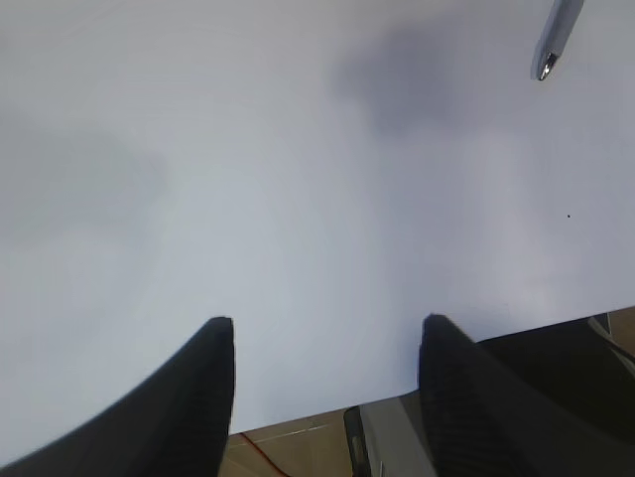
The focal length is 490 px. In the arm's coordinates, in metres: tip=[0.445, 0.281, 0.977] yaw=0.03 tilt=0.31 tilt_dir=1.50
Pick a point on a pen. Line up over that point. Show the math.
Pen: at (557, 30)
Where the gripper would land: (312, 252)
Offset right in the picture ≈ 0.154 m
Offset up in the picture ≈ 0.142 m
Picture right, in the arm's axes = (cos(yaw), sin(yaw)) = (cos(0.03), sin(0.03)) = (1.000, 0.030)
Picture up, in the arm's axes = (-sin(yaw), cos(yaw)) = (-0.030, 1.000)
Move = offset right × picture right + offset up × picture up = 0.154 × (1.000, 0.030) + 0.142 × (-0.030, 1.000) = (0.150, 0.147) m
Goal = tip + move = (0.445, 0.281) + (0.150, 0.147) = (0.595, 0.428) m
Distance to move = √(0.150² + 0.147²) = 0.210 m
Lined up before the move (within 0.02 m)? 0.210 ≥ 0.02, so no
